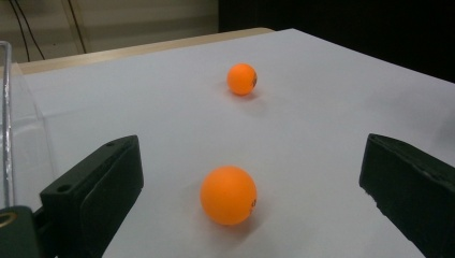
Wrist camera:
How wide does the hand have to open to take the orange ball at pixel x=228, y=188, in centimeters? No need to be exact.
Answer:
It's about 4 centimeters across.
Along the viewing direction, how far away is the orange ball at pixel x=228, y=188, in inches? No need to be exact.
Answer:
The camera is 6 inches from the orange ball at pixel x=228, y=188.
